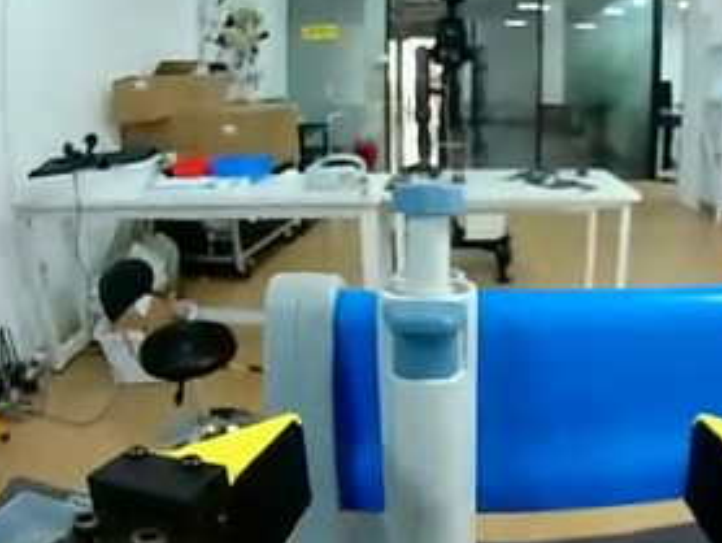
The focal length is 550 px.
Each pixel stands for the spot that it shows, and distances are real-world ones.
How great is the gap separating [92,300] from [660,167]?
5.32m

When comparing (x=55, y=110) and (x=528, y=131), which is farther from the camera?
(x=528, y=131)

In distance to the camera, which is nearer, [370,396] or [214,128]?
[370,396]

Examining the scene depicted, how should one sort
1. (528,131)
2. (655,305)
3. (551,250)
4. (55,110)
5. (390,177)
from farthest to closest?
(528,131)
(551,250)
(55,110)
(390,177)
(655,305)

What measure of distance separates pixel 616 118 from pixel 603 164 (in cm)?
52.5

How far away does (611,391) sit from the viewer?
0.485 feet

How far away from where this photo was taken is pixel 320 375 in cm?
15.8

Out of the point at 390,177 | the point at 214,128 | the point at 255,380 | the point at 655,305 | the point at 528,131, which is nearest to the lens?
the point at 655,305

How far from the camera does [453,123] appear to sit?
9.659ft

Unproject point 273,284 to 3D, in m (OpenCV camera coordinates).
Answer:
(-0.026, 0.004, 0.165)

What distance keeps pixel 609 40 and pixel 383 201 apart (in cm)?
459.8

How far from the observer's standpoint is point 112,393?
6.791 ft

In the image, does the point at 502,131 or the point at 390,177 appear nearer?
the point at 390,177

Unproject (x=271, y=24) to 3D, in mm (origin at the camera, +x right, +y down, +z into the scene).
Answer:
(-1006, -2432, 5161)

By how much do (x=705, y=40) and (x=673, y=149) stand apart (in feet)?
5.37

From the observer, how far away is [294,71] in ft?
18.74

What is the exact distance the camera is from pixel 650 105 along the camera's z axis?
5.03 m

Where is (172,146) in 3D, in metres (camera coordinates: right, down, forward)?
(-1.093, -0.668, 2.959)

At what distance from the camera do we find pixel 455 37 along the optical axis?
2742 millimetres

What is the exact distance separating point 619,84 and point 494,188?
14.246ft

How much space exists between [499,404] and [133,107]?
10.125 ft

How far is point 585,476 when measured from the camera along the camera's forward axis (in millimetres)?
150

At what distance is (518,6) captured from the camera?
5.02 meters
